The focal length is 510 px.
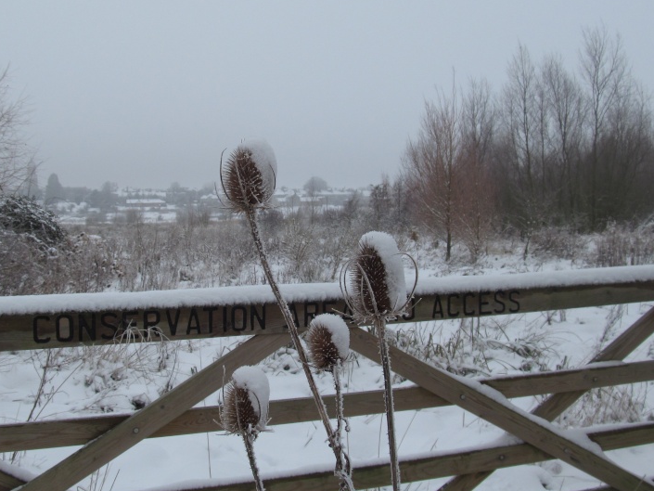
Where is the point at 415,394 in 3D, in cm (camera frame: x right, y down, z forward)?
(32, 55, 197)

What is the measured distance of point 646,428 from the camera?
2387 millimetres

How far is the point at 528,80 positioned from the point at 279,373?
19381mm

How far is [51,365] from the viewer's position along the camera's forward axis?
4518 millimetres

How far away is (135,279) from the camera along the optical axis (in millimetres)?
7661

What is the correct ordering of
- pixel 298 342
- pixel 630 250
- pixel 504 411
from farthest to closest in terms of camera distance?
pixel 630 250
pixel 504 411
pixel 298 342

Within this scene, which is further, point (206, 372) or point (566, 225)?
point (566, 225)

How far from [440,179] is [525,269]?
4737 mm

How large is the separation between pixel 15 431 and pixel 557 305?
203 centimetres

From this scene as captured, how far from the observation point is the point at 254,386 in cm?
69

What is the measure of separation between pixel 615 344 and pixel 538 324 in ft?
13.7

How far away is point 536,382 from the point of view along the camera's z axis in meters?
2.18

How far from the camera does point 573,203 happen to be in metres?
18.8

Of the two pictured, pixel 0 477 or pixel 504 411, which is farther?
pixel 504 411

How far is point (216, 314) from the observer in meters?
1.67

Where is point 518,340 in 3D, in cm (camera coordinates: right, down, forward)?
(191, 95, 541)

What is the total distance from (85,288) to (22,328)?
5.69m

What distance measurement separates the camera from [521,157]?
2019 cm

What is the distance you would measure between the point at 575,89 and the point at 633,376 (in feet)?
68.1

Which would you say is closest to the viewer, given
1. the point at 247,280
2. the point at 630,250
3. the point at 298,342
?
the point at 298,342

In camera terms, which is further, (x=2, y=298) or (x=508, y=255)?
(x=508, y=255)

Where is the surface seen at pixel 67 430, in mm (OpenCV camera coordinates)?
(-828, 588, 1587)

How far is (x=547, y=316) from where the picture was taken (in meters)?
6.51
